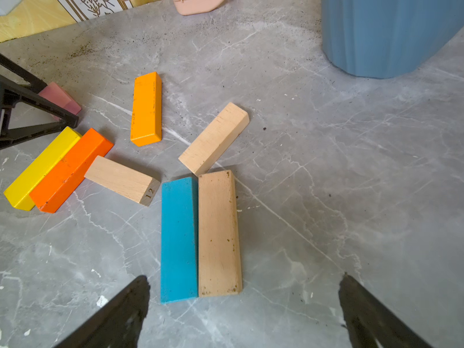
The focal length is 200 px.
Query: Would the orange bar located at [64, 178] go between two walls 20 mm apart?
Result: No
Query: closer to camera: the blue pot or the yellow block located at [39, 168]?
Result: The blue pot
